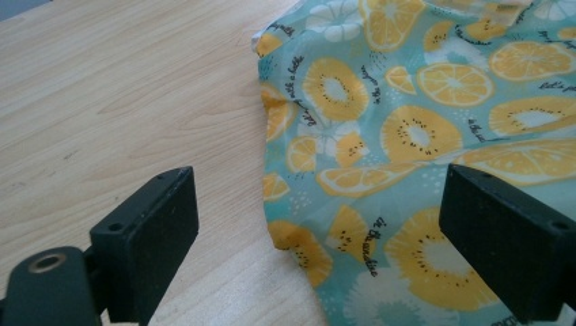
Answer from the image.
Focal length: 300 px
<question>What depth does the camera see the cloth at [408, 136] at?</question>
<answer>19.8 cm</answer>
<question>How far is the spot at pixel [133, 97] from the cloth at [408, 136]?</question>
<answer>21.6 cm</answer>
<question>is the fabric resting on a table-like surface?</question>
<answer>yes, it is</answer>
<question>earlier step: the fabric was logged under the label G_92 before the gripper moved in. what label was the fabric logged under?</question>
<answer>it was G_92</answer>
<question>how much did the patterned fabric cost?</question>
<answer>can't tell from the photo</answer>
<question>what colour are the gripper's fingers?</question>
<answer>the gripper's fingers are black.</answer>
